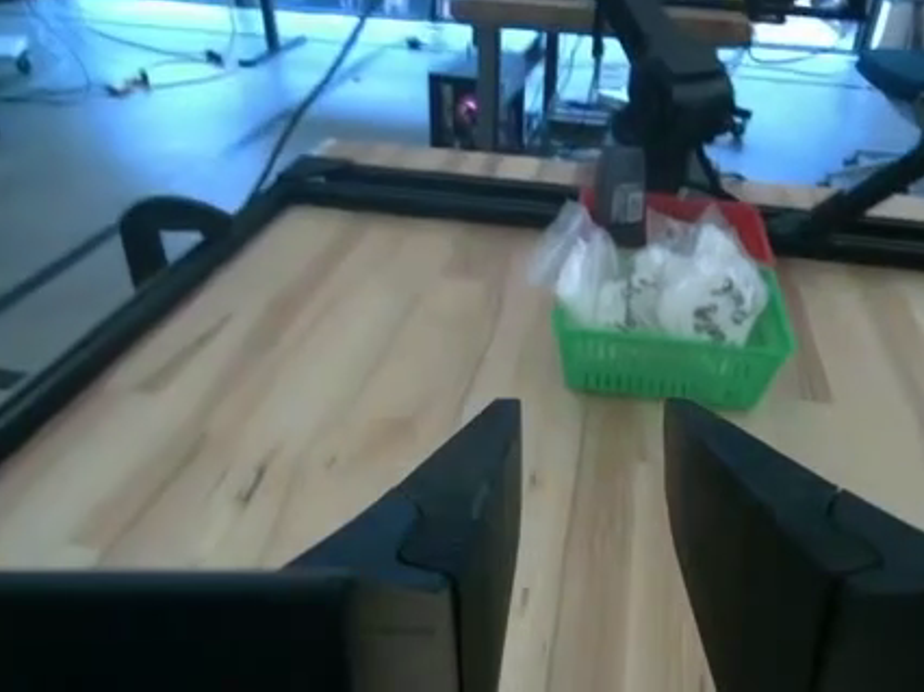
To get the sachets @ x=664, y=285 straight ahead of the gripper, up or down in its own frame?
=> down
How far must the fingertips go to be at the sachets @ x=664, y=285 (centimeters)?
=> 35.8
